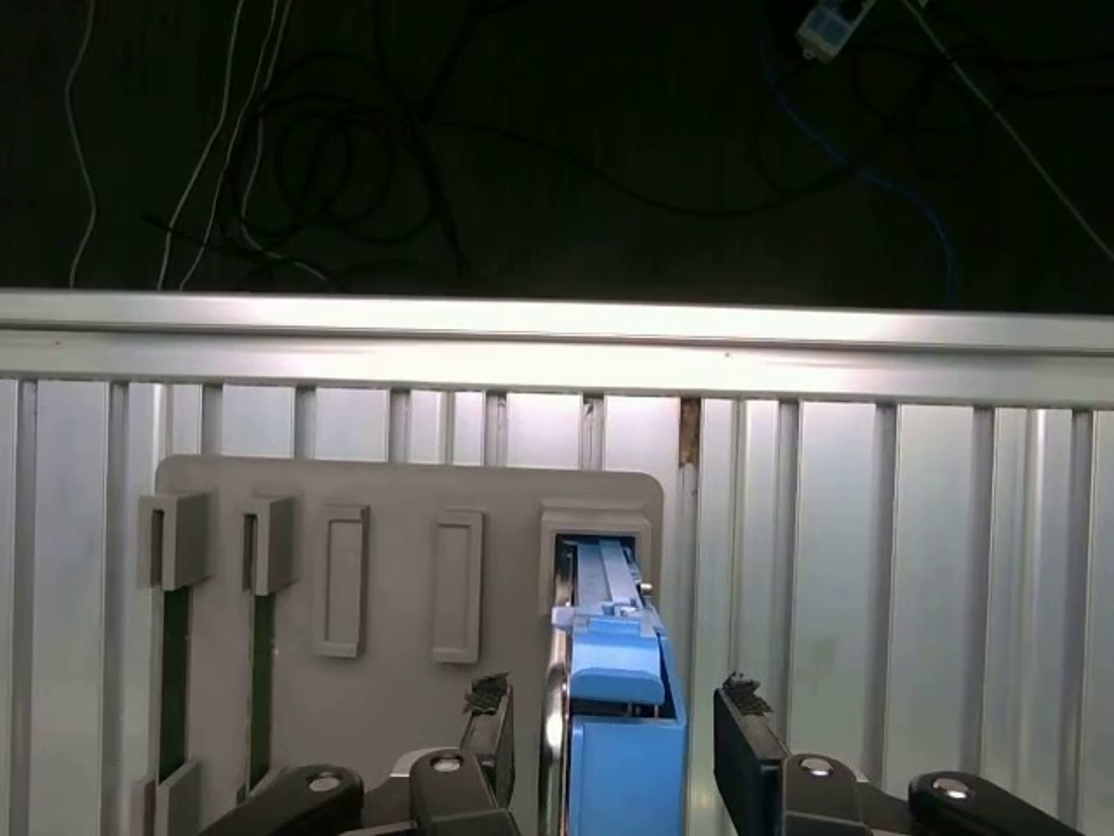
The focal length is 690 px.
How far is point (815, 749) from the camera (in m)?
0.281
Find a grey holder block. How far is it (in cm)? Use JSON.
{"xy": [458, 558], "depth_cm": 26.7}
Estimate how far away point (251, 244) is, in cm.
113.8
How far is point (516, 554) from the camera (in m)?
0.273
